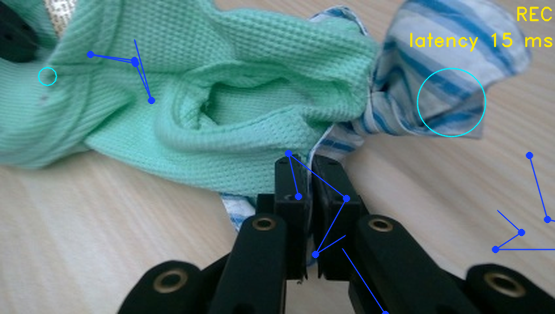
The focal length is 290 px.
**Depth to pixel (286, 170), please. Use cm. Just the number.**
8.9

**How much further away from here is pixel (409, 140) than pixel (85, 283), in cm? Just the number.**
2.9

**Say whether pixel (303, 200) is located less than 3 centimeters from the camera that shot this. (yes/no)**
no

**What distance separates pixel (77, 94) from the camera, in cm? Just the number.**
12.6

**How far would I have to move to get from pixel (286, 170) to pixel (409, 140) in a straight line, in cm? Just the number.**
8.9

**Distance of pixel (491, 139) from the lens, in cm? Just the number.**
14.7

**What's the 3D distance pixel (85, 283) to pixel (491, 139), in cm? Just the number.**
20.3

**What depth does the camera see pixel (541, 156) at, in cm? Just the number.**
14.2

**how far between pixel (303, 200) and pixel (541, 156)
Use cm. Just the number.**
14.3

